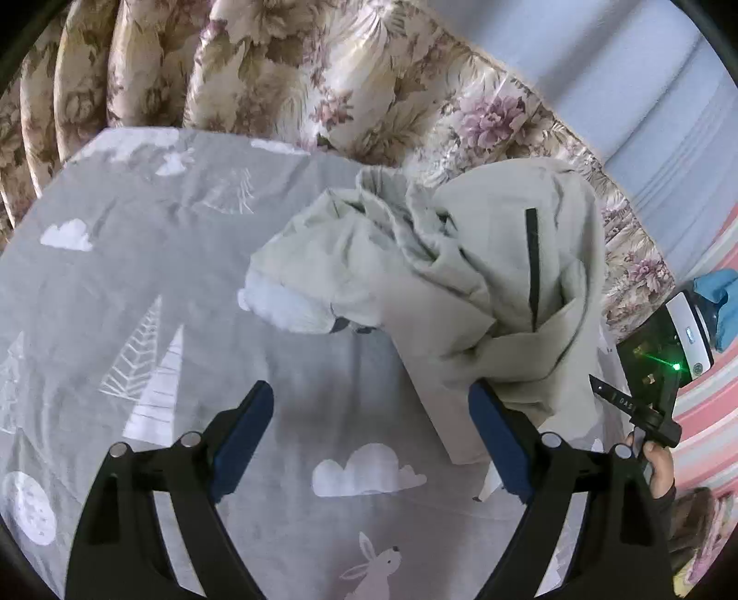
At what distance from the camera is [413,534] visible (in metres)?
0.141

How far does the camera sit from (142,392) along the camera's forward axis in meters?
0.122

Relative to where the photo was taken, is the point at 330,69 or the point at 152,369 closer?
the point at 152,369

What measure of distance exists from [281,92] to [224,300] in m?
0.370

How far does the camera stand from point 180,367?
143 mm

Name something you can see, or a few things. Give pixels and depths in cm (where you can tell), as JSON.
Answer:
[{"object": "green light", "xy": [676, 367]}, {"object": "large pale beige garment", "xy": [461, 277], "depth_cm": 11.5}, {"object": "grey printed bedspread", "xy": [139, 259], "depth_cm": 16.2}]

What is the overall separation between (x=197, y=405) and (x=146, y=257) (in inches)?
4.76

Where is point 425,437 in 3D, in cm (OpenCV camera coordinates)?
(4.1, 9.8, 18.9)

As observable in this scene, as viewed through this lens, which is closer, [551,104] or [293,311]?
[293,311]

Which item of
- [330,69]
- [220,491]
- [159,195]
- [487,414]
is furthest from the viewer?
[330,69]

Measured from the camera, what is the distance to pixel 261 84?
318mm

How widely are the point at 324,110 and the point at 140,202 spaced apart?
250mm

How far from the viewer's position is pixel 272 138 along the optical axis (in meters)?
0.413

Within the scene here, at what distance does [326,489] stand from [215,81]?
1.458ft

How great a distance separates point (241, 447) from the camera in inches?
3.01

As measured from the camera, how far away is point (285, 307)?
20.0cm

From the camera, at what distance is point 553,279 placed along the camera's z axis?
10.0 cm

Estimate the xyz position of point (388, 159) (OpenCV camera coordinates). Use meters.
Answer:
(0.036, -0.278, 0.496)
